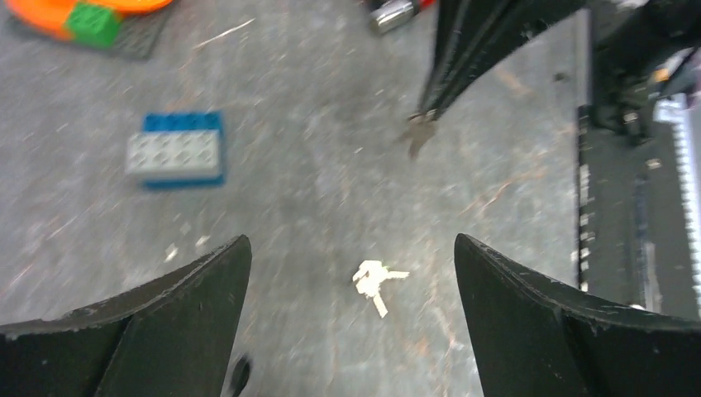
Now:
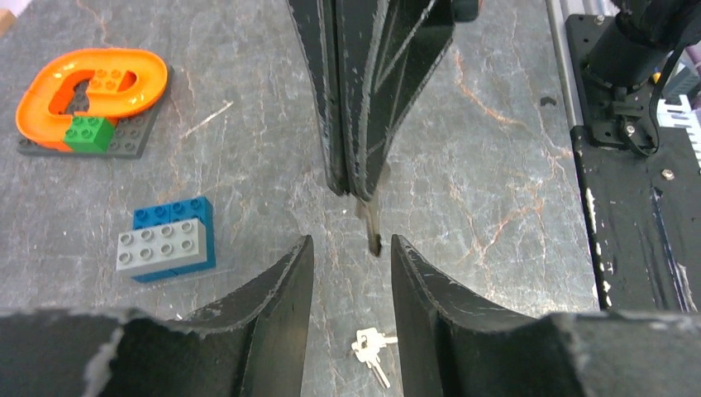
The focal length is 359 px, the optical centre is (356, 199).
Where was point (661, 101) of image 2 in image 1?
[662, 96]
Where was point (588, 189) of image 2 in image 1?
[585, 165]
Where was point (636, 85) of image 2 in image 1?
[643, 76]
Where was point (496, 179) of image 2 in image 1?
[504, 143]
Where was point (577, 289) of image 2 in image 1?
[560, 251]
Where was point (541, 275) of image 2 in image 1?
[532, 235]
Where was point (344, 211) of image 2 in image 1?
[359, 148]
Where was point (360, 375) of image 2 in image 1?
[359, 303]
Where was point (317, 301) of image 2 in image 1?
[325, 230]
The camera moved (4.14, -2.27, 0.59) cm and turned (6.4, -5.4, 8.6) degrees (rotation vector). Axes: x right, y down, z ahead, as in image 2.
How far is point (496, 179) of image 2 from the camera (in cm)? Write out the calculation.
Same point in image 1: (504, 143)
Lens distortion: small
Without the rotation = (504, 143) rotated by (-6.4, 5.4, -8.6) degrees = (535, 157)
Shift in x = 535 - 496 = 39 px
Pixels from centre = 535 - 356 = 179 px
Depth = (focal length * move right - pixels from centre * move ahead) / shift = (359 * 4.14 - 179 * 0.59) / 39 = (1486.26 - 105.61) / 39 = 1380.65 / 39 = 35.4 cm
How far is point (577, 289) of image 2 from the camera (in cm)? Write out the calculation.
Same point in image 1: (560, 251)
Lens distortion: small
Without the rotation = (560, 251) rotated by (-6.4, 5.4, -8.6) degrees = (621, 261)
Shift in x = 621 - 577 = 44 px
Pixels from centre = 621 - 356 = 265 px
Depth = (focal length * move right - pixels from centre * move ahead) / shift = (359 * 4.14 - 265 * 0.59) / 44 = (1486.26 - 156.35) / 44 = 1329.91 / 44 = 30.2 cm
